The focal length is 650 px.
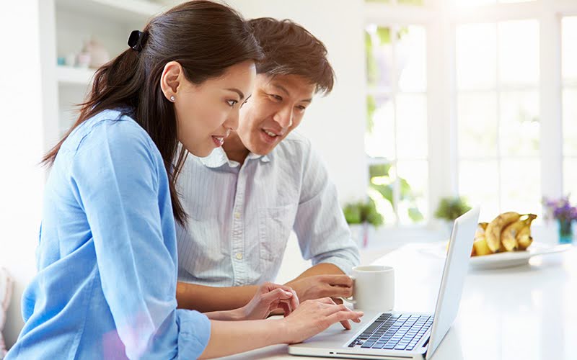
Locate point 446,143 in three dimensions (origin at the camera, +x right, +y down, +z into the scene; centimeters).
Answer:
(119, -27, 489)

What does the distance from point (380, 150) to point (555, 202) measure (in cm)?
128

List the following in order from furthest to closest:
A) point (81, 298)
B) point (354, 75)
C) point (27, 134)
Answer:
point (354, 75) > point (27, 134) > point (81, 298)

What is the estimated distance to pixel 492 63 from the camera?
4.84 meters

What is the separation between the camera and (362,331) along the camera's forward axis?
130 cm

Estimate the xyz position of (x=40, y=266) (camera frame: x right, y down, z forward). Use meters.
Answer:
(-0.43, 0.15, 1.13)

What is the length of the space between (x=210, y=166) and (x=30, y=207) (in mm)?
1856

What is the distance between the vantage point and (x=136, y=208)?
3.33 feet

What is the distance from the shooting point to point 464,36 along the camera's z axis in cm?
489

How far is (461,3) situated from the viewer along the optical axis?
4855 mm

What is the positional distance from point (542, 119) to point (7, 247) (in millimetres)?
3640

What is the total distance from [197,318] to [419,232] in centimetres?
395

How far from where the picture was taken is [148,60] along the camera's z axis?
1.25 meters

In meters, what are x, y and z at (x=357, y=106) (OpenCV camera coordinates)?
(0.49, -0.52, 4.66)

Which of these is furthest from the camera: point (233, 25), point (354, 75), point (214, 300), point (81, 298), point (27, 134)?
point (354, 75)

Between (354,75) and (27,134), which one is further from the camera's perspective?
(354,75)

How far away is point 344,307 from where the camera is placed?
1.29 meters

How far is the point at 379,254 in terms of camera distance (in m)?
4.42

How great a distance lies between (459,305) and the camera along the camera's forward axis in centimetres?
149

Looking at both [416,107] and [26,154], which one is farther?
[416,107]

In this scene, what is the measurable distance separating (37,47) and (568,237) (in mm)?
3351

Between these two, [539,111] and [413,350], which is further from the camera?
[539,111]

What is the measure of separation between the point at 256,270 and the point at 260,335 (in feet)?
2.29
